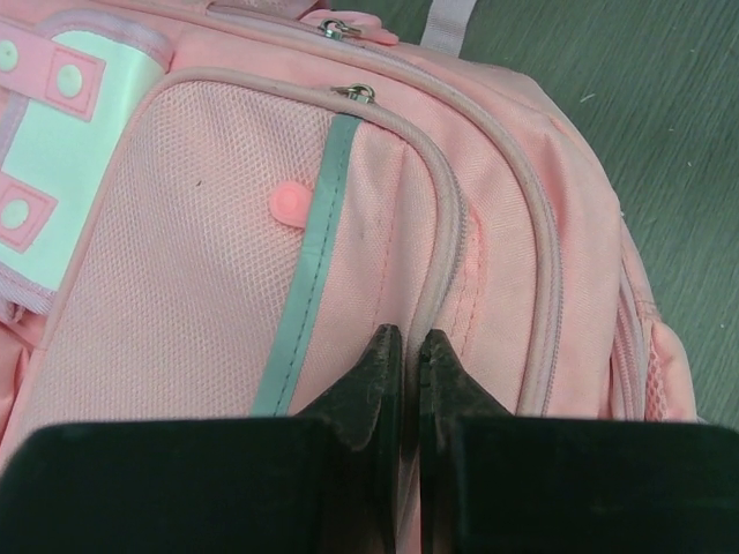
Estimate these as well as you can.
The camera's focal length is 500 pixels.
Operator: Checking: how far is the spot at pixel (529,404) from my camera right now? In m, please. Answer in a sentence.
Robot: Judging by eye, the spot at pixel (529,404) is 0.143 metres from the camera.
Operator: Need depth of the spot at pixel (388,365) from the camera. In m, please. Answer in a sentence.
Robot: In this image, the depth of the spot at pixel (388,365) is roughly 0.113 metres.
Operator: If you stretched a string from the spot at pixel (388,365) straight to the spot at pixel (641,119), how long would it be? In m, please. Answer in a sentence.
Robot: The distance of the spot at pixel (388,365) from the spot at pixel (641,119) is about 0.253 metres.
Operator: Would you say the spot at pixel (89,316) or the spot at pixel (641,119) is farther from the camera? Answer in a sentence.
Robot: Checking the spot at pixel (89,316) against the spot at pixel (641,119), the farther from the camera turns out to be the spot at pixel (641,119).
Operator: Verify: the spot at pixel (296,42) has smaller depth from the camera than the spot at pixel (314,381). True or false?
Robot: false
